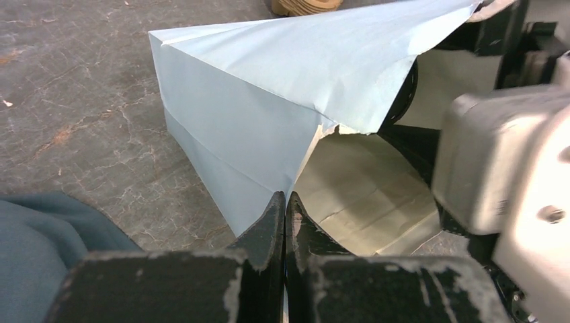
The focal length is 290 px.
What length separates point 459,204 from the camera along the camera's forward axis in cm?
9.7

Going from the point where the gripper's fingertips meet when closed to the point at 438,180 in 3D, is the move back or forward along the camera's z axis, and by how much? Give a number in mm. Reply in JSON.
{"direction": "back", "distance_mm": 40}

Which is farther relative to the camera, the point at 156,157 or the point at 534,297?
the point at 156,157

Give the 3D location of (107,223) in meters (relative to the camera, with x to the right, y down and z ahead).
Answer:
(-0.173, 0.058, 0.273)

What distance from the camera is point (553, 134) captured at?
7.5 centimetres

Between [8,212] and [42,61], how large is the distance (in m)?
0.193

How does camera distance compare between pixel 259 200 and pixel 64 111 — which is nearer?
pixel 259 200

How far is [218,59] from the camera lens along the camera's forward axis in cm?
16.4

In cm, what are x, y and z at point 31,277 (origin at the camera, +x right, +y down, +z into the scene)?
(-15.5, 6.9, 17.2)

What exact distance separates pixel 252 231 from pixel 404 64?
77mm

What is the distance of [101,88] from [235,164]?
24.9cm

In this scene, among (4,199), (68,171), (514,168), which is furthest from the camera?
(68,171)

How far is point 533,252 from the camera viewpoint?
8.4 centimetres

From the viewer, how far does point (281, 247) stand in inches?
3.41

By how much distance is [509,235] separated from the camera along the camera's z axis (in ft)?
0.281

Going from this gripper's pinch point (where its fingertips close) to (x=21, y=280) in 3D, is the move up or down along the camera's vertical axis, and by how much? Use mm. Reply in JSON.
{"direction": "down", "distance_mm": 51}

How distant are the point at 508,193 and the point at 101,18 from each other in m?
0.432

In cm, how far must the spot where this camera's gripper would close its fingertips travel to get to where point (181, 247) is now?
19.9

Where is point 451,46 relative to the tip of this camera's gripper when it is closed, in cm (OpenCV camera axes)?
(8.7, -8.0, 0.3)

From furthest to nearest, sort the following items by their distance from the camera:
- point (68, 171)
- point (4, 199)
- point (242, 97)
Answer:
point (68, 171)
point (4, 199)
point (242, 97)

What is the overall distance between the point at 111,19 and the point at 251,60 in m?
0.306

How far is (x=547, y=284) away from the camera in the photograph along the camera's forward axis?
81 mm

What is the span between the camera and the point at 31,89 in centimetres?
29.6

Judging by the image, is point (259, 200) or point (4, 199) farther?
point (4, 199)

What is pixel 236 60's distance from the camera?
0.156 meters

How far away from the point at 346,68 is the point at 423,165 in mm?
114

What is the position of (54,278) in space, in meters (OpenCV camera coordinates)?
(-0.144, 0.071, 0.176)
